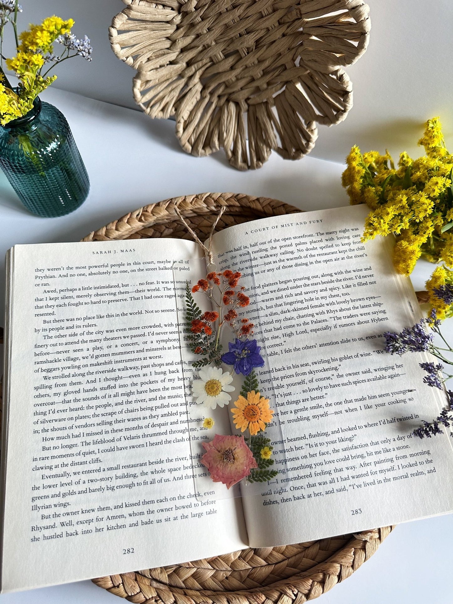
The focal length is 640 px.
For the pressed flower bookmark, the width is 4.1 cm.
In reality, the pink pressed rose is 3.4 cm wide.
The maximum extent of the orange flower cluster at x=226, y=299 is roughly 5.5 cm.
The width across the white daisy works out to 2.6 cm.
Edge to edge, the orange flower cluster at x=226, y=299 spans 3.7 cm.
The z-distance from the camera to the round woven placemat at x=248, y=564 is 40.2 cm.
